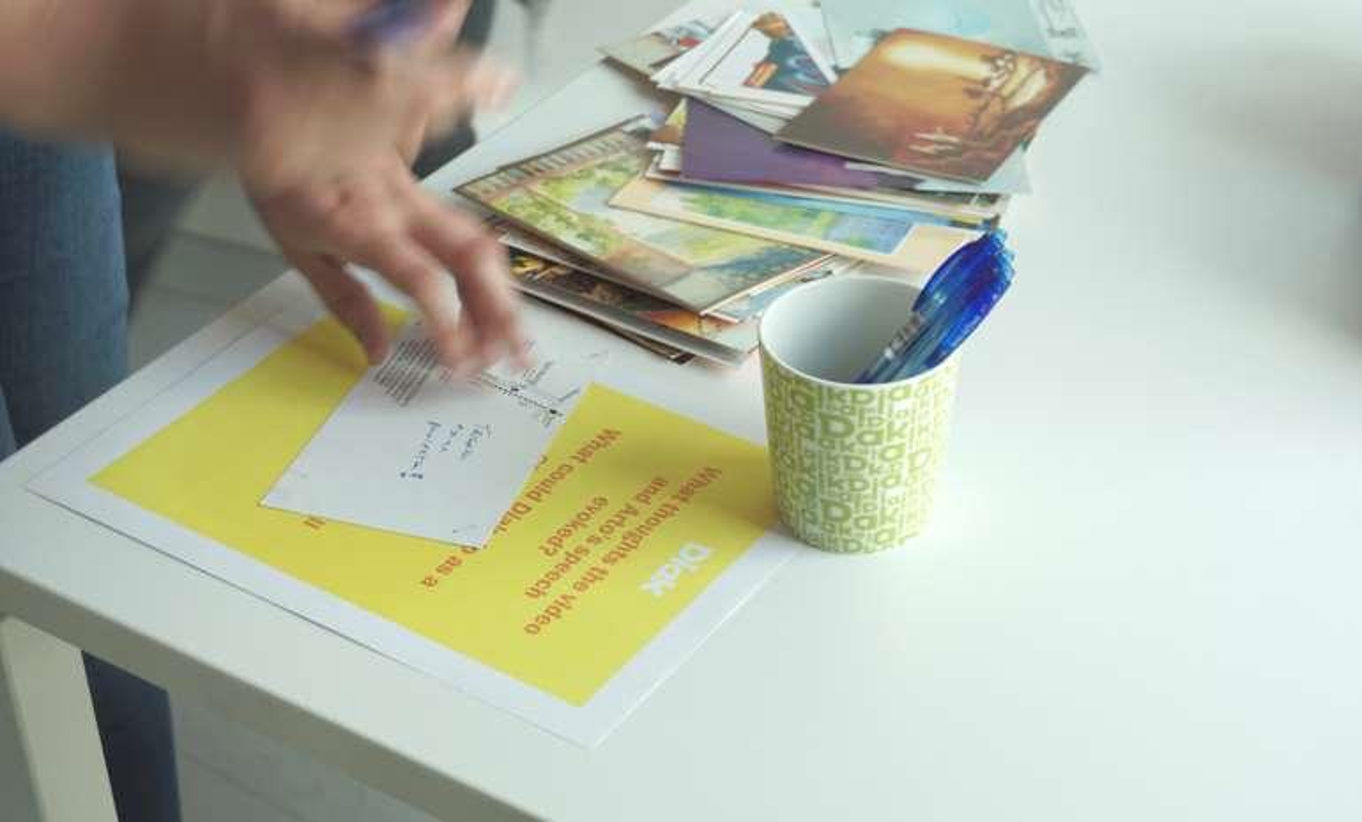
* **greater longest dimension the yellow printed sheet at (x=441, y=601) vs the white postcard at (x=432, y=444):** yellow printed sheet
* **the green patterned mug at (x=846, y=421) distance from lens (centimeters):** 102
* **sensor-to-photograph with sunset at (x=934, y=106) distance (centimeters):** 129
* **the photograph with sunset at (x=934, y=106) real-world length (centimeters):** 15
